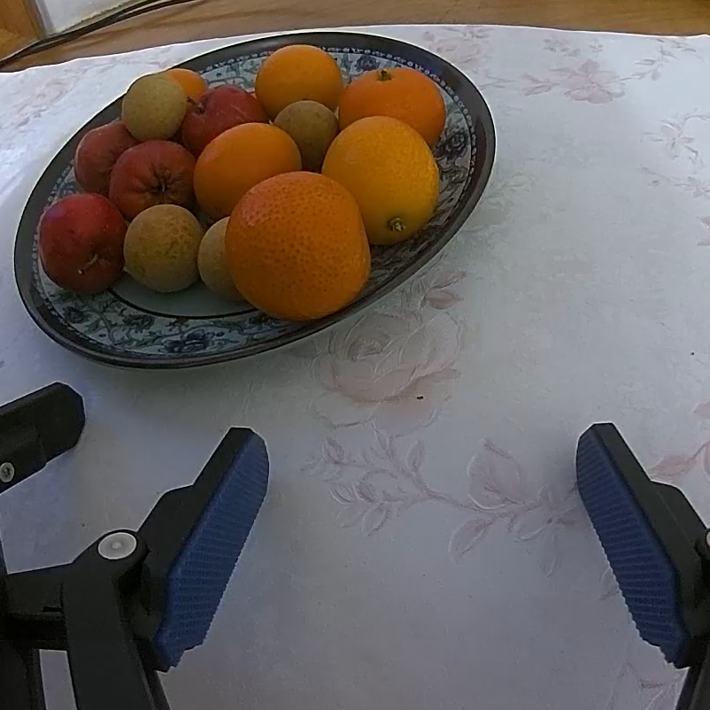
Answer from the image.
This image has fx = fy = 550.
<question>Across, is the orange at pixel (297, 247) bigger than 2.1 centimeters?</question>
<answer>yes</answer>
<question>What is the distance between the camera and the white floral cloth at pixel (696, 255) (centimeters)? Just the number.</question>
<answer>16</answer>
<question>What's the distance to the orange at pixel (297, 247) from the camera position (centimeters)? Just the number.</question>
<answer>12</answer>
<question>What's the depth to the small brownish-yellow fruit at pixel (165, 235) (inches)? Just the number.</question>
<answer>6</answer>
